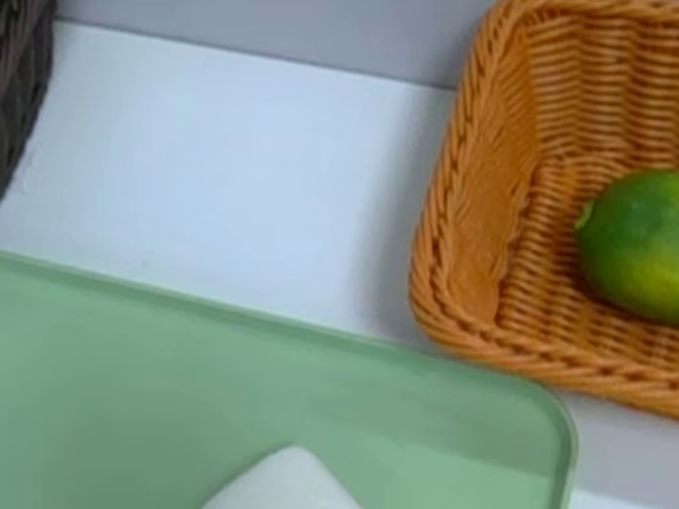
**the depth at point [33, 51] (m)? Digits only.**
0.534

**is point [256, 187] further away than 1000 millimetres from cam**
no

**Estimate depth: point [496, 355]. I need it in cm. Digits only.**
41.7

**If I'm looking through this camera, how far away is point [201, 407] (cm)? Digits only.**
49.5

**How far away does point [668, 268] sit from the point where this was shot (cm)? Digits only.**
45.7

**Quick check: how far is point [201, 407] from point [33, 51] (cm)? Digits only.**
20.2

